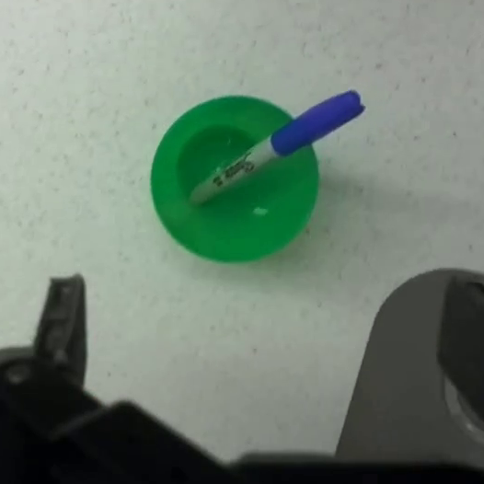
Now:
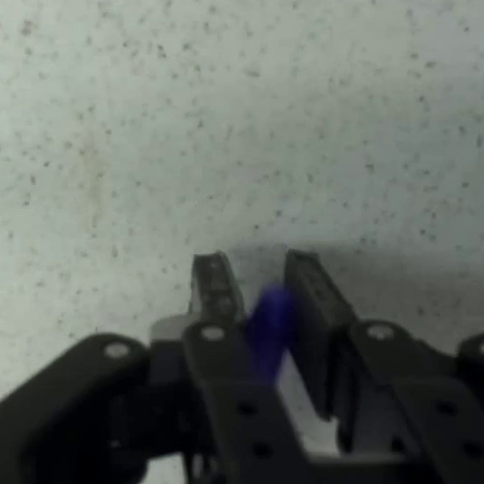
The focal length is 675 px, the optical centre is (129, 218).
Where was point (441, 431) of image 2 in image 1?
on the gripper
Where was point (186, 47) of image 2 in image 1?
[31, 224]
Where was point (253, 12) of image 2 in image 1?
[61, 217]
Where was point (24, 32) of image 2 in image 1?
out of view
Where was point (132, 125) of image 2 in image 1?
[1, 250]
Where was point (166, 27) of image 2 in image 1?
[25, 214]
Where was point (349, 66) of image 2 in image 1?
[96, 249]
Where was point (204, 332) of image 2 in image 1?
on the gripper
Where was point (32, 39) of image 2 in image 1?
out of view
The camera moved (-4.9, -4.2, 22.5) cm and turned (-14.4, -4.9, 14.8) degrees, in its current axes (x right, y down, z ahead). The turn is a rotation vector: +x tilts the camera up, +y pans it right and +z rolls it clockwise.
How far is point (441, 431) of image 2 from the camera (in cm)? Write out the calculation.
Same point in image 1: it moves with the camera, so can't triangulate
Estimated depth ≈ 9.3 cm
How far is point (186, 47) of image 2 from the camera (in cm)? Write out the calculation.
Same point in image 1: (31, 224)
Lens distortion: small
Corrected for the turn = (31, 224) rotated by (14.4, 4.9, -14.8) degrees = (70, 72)
Shift in x = 70 - 186 = -116 px
Pixels from centre = 70 - 129 = -59 px
Depth = (focal length · move right - pixels from centre · move ahead) / shift = (675 · (-4.9) - (-59) · 22.5) / (-116) = (-3307.5 - (-1327.5)) / (-116) = -1980 / (-116) = 17.1 cm
